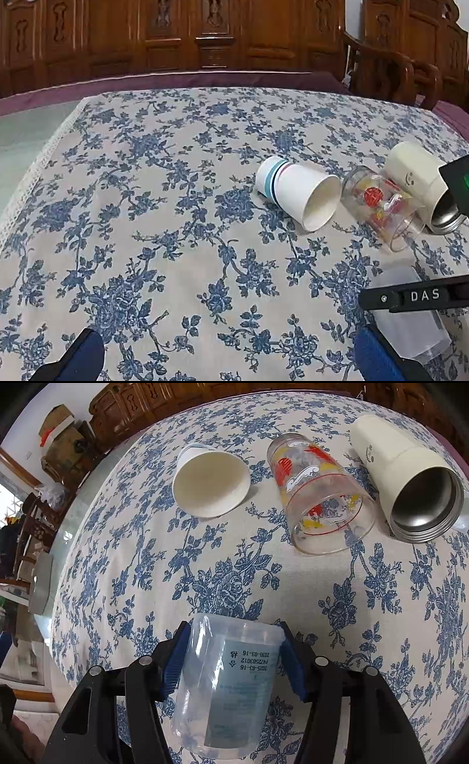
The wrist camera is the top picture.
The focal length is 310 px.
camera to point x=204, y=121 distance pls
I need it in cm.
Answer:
58.1 cm
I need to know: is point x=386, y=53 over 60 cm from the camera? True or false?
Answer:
True
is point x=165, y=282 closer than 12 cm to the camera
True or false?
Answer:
False
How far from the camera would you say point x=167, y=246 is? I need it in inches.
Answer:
12.6 in
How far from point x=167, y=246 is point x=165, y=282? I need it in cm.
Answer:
4.7 cm
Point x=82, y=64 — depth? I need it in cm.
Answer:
123.3 cm
